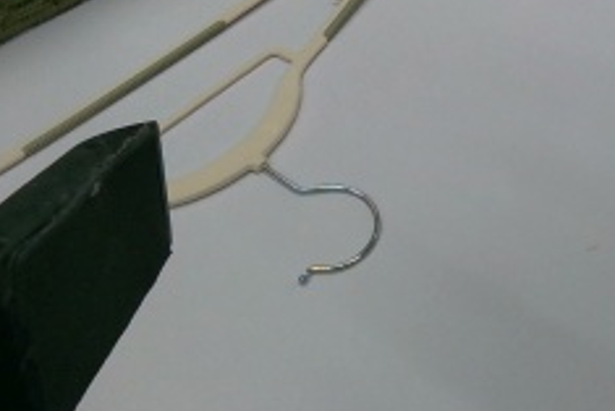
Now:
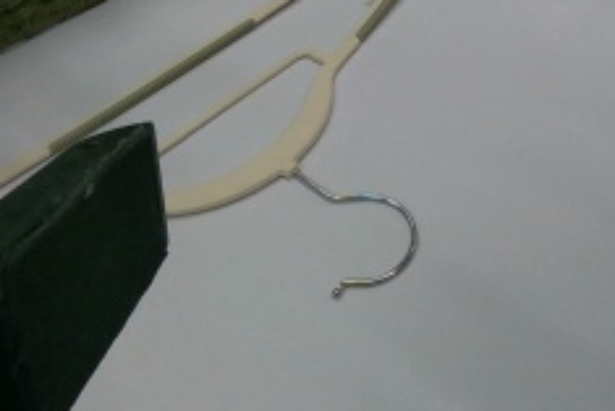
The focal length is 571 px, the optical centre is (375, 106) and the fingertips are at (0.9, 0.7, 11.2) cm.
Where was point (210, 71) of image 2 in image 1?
[182, 72]
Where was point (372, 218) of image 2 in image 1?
[338, 208]
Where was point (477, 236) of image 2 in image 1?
[438, 223]
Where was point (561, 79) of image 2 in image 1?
[523, 73]
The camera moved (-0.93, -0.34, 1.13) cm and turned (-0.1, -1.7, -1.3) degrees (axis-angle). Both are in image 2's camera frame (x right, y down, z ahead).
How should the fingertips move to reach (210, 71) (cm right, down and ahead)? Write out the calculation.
Match in image 1: (182, 72)
Lens distortion: small
Corrected for the turn = (182, 72) rotated by (0.1, 1.7, 1.3) degrees = (201, 67)
Disparity in x = 201 - 210 = -9 px, too small to triangulate
Depth by eye ≈ 35.5 cm
Right of the camera = (x - centre x) × depth / focal length = (210 - 375) × 35.5 / 571 = -10.3 cm
Down from the camera = (y - centre y) × depth / focal length = (71 - 106) × 35.5 / 571 = -2.2 cm
Offset = (right, down, depth) - fingertips = (-10.3, -2.2, 35.5) - (0.9, 0.7, 11.2) = (-11.2, -2.9, 24.3) cm
Would closing now pinch that exact spot? no
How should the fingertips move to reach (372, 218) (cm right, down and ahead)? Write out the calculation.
Match in image 1: (338, 208)
Lens distortion: small
Corrected for the turn = (338, 208) rotated by (0.1, 1.7, 1.3) degrees = (353, 206)
Disparity in x = 353 - 372 = -19 px
Pixels from centre = 353 - 375 = -22 px
Depth = (focal length × move right - pixels from centre × move ahead) / disparity = (571 × (-0.93) - (-22) × 1.13) / (-19) = (-531.03 - (-24.86)) / (-19) = -506.17 / (-19) = 26.6 cm
Right of the camera = (x - centre x) × depth / focal length = (372 - 375) × 26.6 / 571 = -0.1 cm
Down from the camera = (y - centre y) × depth / focal length = (218 - 106) × 26.6 / 571 = 5.2 cm
Offset = (right, down, depth) - fingertips = (-0.1, 5.2, 26.6) - (0.9, 0.7, 11.2) = (-1.0, 4.5, 15.4) cm
Would closing now pinch that exact spot? no
